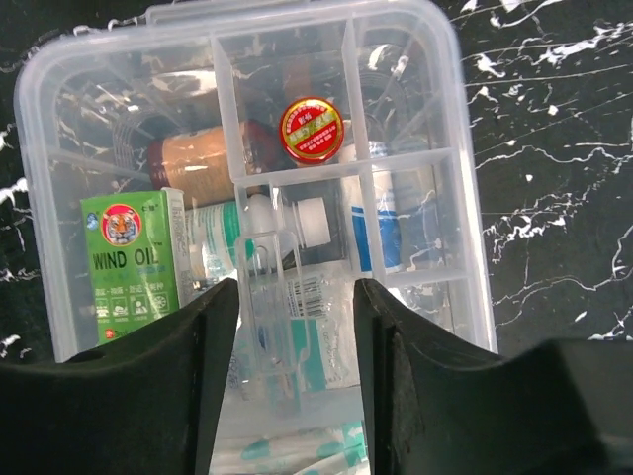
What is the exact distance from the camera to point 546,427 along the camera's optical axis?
0.036 m

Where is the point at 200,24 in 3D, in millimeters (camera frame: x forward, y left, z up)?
(137, 42, 77)

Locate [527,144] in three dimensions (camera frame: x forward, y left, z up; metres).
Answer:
(0.263, -0.144, 0.066)

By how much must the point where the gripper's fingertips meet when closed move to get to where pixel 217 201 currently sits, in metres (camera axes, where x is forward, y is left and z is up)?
(0.074, 0.049, 0.040)

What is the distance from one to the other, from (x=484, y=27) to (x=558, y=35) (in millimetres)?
51

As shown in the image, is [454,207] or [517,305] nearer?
[454,207]

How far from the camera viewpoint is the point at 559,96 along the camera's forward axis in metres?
0.262

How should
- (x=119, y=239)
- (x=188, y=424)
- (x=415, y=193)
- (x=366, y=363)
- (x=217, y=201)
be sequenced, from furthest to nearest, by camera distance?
(x=415, y=193)
(x=217, y=201)
(x=119, y=239)
(x=366, y=363)
(x=188, y=424)

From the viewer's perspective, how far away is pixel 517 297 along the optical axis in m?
0.266

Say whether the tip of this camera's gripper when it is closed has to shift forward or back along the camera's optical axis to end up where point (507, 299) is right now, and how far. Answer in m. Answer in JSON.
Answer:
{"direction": "forward", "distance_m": 0.116}

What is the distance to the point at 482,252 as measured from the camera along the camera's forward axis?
0.141 meters

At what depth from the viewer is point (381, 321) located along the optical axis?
0.097 meters

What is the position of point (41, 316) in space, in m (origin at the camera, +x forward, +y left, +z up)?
(0.266, 0.191, -0.052)

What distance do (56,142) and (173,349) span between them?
0.112m

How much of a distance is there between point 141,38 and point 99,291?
0.304 feet

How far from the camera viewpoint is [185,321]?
96mm

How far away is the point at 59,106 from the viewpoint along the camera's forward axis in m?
0.145

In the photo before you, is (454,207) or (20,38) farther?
(20,38)

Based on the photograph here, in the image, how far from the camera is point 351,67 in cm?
14.7

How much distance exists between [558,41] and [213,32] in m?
0.244

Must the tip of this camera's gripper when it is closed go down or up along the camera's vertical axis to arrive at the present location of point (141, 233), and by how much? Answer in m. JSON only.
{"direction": "up", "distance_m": 0.020}

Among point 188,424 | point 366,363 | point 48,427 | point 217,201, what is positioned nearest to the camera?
point 48,427

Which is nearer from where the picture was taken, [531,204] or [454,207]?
[454,207]

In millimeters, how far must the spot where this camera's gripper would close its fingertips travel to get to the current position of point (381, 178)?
119

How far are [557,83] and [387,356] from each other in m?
0.266

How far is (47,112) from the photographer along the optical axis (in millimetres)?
141

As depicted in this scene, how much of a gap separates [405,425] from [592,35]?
1.014ft
